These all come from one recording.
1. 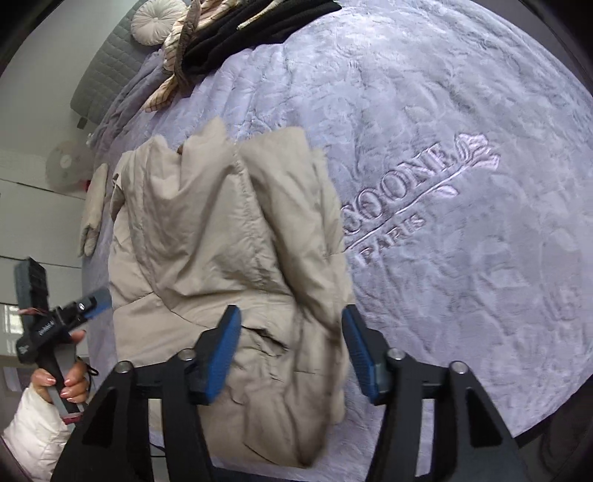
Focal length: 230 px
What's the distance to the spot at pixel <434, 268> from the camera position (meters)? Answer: 0.138
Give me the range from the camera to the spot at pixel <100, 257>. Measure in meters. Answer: 0.701
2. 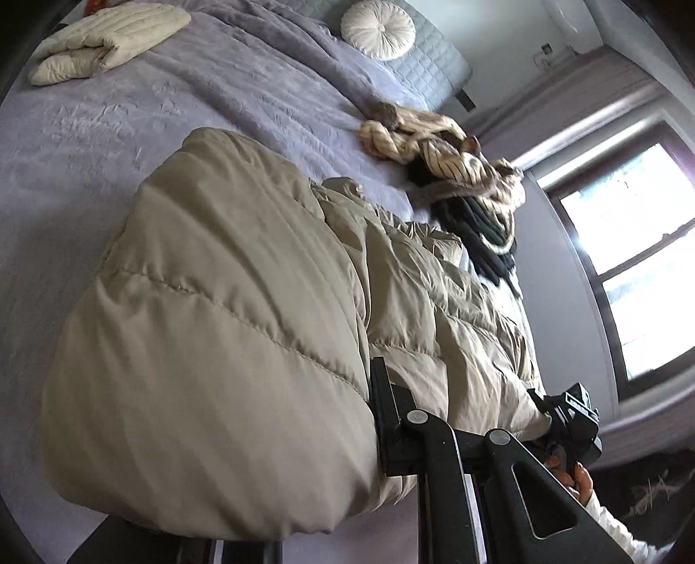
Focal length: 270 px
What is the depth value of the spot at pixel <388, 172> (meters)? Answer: 0.535
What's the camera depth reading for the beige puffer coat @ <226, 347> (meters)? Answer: 0.059
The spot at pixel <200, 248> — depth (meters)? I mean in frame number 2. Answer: 0.070
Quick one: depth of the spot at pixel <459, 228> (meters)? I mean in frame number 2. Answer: 0.579
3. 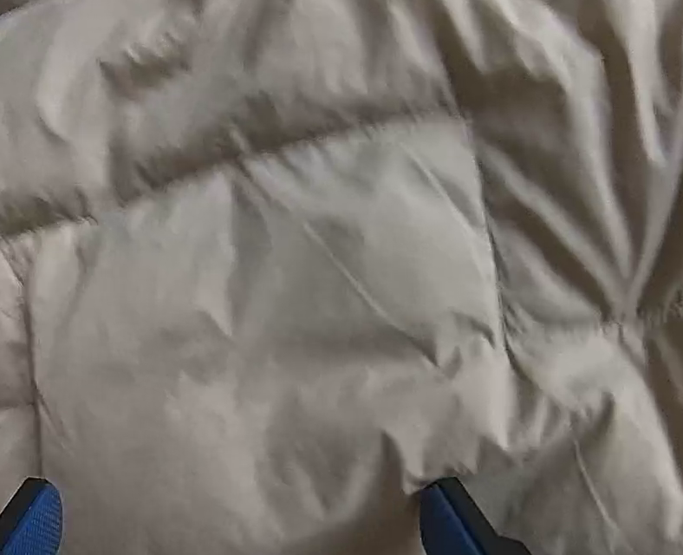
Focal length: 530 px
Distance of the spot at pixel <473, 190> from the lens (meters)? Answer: 0.121
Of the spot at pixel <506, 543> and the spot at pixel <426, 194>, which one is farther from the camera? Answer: spot at pixel <426, 194>
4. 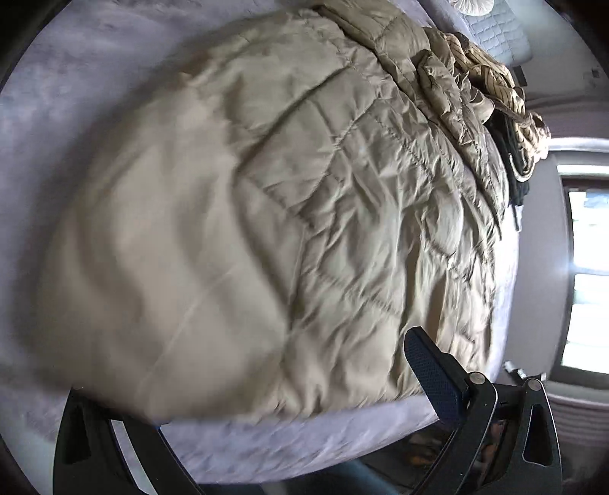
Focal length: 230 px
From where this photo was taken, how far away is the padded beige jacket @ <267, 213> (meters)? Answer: 0.092
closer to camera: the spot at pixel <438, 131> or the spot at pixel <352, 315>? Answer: spot at pixel <352, 315>
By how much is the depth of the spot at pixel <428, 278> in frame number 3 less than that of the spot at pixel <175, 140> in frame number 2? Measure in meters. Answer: 0.105
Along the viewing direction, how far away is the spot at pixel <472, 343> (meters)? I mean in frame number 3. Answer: 0.118
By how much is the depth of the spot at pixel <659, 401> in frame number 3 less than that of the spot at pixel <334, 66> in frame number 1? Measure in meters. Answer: 0.101
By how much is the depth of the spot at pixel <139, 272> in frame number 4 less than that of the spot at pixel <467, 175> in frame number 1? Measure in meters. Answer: 0.065
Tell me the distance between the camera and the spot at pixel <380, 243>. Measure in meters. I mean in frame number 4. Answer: 0.131
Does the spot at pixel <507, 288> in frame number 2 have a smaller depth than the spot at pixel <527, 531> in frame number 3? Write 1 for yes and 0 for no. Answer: 0
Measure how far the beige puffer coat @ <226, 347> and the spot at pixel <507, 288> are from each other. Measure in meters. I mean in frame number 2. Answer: 0.906
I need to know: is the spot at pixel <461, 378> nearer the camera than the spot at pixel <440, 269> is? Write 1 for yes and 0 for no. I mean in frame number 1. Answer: 1
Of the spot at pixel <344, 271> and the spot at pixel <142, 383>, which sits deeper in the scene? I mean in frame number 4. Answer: spot at pixel <344, 271>
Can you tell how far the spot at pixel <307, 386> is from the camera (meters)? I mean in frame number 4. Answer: 0.104
